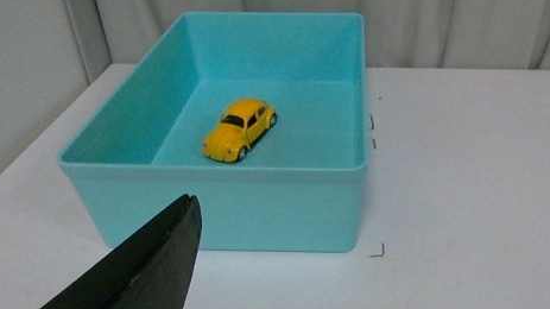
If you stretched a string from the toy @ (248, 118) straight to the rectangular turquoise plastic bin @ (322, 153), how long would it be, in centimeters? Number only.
8.9
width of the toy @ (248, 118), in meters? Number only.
0.048
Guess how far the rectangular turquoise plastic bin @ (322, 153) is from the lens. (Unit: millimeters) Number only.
524
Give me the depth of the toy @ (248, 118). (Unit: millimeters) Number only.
514
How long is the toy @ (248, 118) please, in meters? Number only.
0.085
